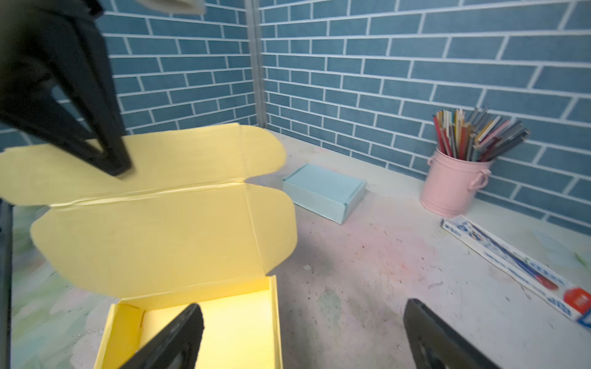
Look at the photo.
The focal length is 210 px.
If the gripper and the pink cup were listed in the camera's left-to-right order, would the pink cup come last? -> Yes.
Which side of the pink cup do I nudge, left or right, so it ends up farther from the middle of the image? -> Left.
